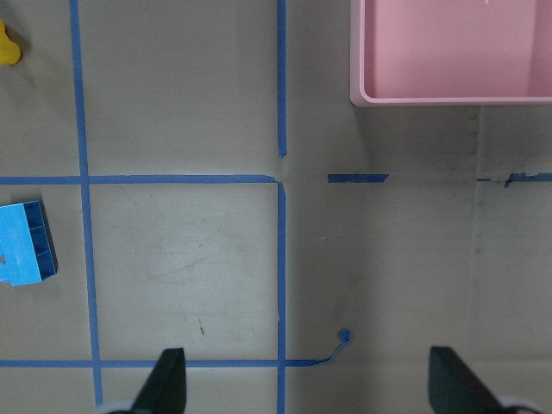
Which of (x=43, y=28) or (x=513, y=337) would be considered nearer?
(x=43, y=28)

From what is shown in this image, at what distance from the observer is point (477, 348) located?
20.49 inches

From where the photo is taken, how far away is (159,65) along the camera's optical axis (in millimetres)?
459

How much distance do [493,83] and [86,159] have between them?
484 mm

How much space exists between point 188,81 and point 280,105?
0.109 metres

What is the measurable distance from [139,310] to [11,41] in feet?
1.117

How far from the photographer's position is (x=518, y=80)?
1.522 feet

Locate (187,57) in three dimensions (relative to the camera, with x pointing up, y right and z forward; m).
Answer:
(0.169, -0.108, 0.457)

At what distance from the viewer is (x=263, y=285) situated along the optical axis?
0.501m

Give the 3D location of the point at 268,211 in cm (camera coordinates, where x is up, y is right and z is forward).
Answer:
(-0.7, -1.7, 48.7)

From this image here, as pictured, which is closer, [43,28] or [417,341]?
[43,28]

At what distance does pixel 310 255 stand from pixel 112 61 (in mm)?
323

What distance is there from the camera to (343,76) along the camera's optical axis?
1.516 ft

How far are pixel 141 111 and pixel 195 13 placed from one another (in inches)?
4.97

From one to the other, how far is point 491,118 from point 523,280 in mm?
212

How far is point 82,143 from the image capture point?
47.5 cm

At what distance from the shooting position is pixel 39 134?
473mm

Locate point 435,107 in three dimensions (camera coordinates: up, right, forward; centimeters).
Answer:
(11.5, 17.7, 47.0)

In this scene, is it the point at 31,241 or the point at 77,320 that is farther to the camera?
the point at 77,320

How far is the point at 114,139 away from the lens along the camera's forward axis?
1.554ft

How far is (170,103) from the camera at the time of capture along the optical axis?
46.7 centimetres
